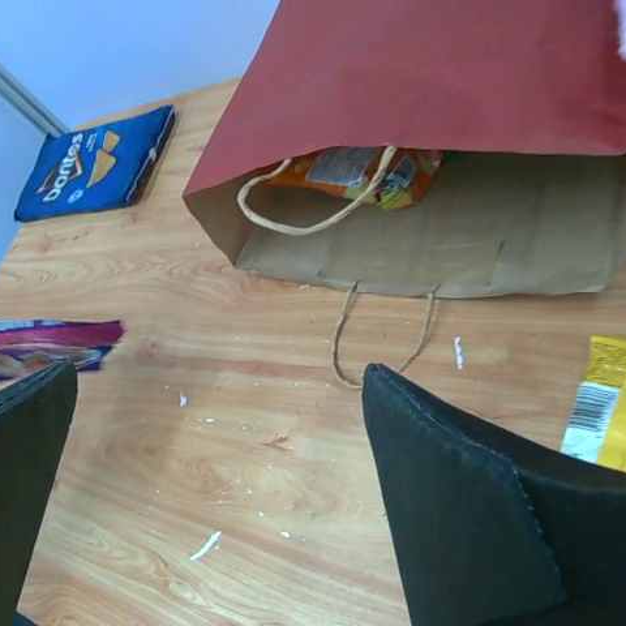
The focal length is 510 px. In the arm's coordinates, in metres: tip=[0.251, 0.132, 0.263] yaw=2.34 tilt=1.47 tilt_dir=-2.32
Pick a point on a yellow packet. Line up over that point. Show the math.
Yellow packet: pixel (612, 431)
Where the gripper would land: (419, 526)
Offset right in the image ≈ 0.122 m
Offset up in the image ≈ 0.035 m
Image right, in the arm's axes = (cos(yaw), sin(yaw)) = (cos(2.34), sin(2.34)) = (-0.696, 0.718)
Image up, in the arm's axes = (-sin(yaw), cos(yaw)) = (-0.718, -0.696)
Move = offset right * image right + offset up * image up = 0.122 * (-0.696, 0.718) + 0.035 * (-0.718, -0.696) = (-0.110, 0.063) m
Target = tip + move = (0.251, 0.132) + (-0.110, 0.063) = (0.141, 0.195) m
Length of the move = sqrt((-0.110)^2 + 0.063^2) = 0.127 m
Already lined up (within 0.02 m)? 0.127 >= 0.02, so no
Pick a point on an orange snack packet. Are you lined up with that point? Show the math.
Orange snack packet: pixel (339, 172)
Where the gripper would land: (419, 526)
Offset right in the image ≈ -0.003 m
Offset up in the image ≈ 0.301 m
Image right, in the arm's axes = (cos(yaw), sin(yaw)) = (cos(2.34), sin(2.34)) = (-0.696, 0.718)
Image up, in the arm's axes = (-sin(yaw), cos(yaw)) = (-0.718, -0.696)
Move = offset right * image right + offset up * image up = -0.003 * (-0.696, 0.718) + 0.301 * (-0.718, -0.696) = (-0.214, -0.212) m
Target = tip + move = (0.251, 0.132) + (-0.214, -0.212) = (0.037, -0.080) m
Length of the move = sqrt((-0.214)^2 + (-0.212)^2) = 0.301 m
Lined up (within 0.02 m)? 0.301 >= 0.02, so no
